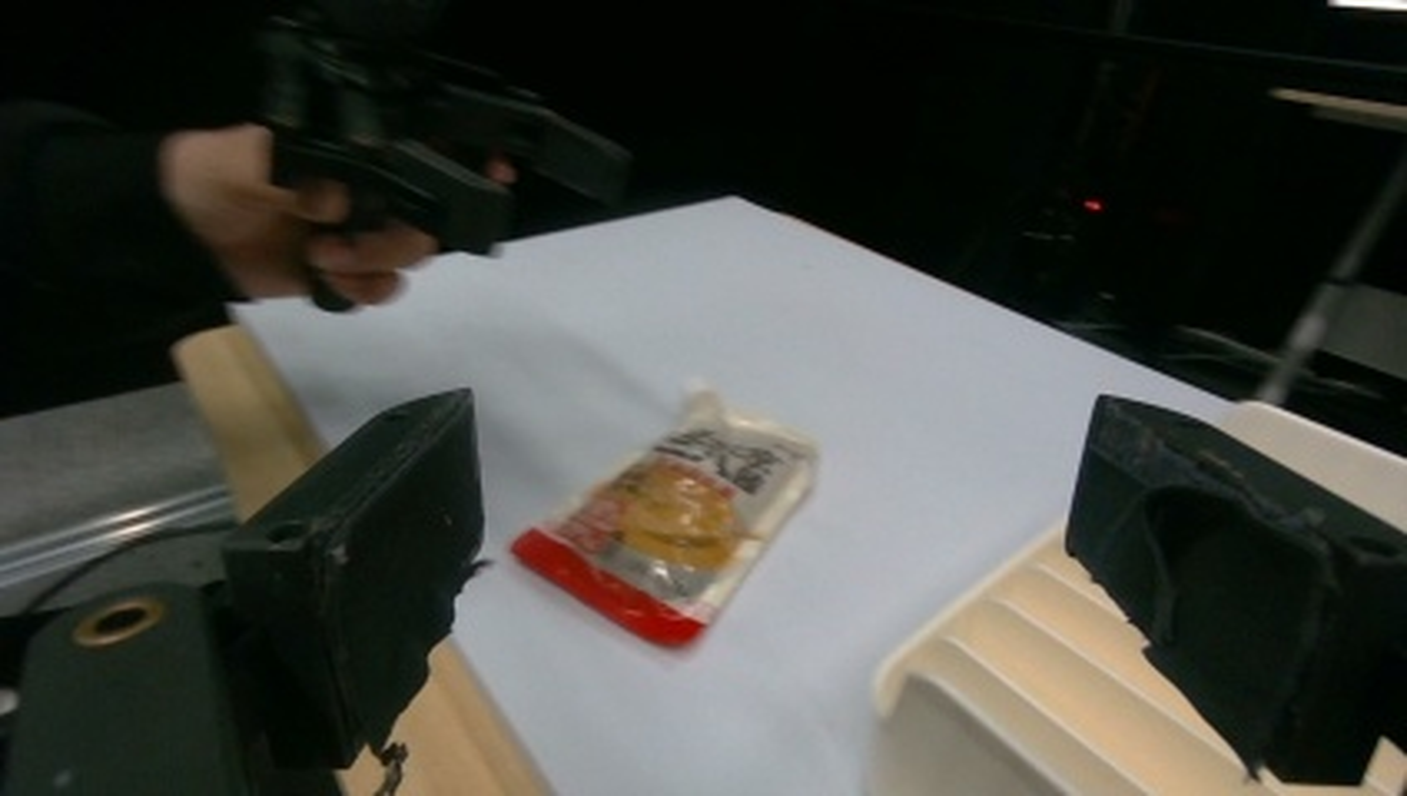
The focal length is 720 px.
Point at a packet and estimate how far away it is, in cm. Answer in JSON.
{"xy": [652, 545], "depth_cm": 32.3}
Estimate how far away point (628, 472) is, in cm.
36.5
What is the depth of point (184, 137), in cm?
27.6
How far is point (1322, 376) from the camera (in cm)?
173.2
